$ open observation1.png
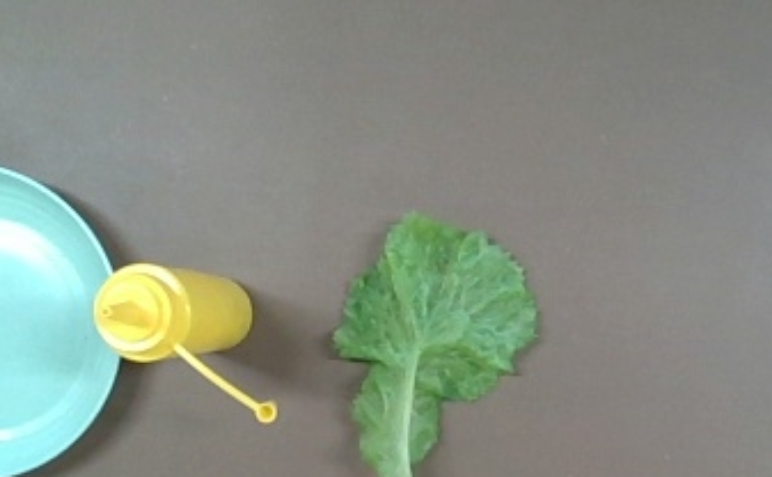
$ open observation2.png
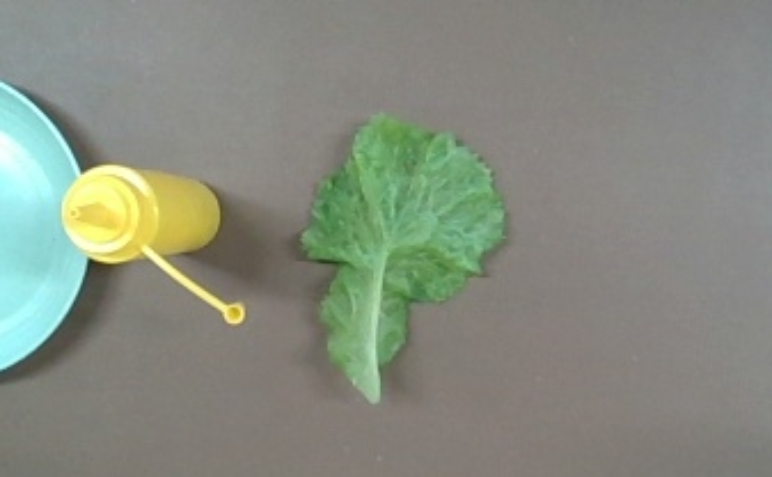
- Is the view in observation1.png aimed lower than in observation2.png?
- no
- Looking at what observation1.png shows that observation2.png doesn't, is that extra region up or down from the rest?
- up
